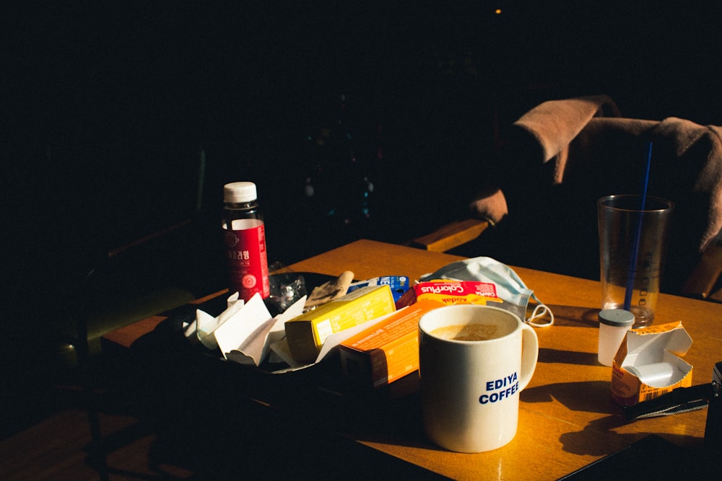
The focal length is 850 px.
<question>What would a ruler say the tall plastic cup located at (x=633, y=252) is, lengthwise in cm? Digits only.</question>
<answer>14.4</answer>
<question>how long the blue straw located at (x=637, y=236) in real life
Use cm. Digits only.</question>
<answer>18.5</answer>
<question>Let me know the length of the plastic bottle located at (x=245, y=241). Use cm. Digits only.</question>
<answer>13.1</answer>
<question>To grasp the blue straw located at (x=637, y=236), what opening width is needed in cm? Digits only.</question>
<answer>0.6</answer>
<question>I'm about to grab the plastic bottle located at (x=245, y=241). How wide is it in cm? Digits only.</question>
<answer>4.6</answer>
<question>Planning a pinch grasp on the white ceramic mug located at (x=473, y=376): how wide is it in cm? Digits only.</question>
<answer>8.9</answer>
<question>Which is nearer to the camera, would you say: the white ceramic mug located at (x=473, y=376) or the plastic bottle located at (x=245, y=241)?</question>
<answer>white ceramic mug</answer>
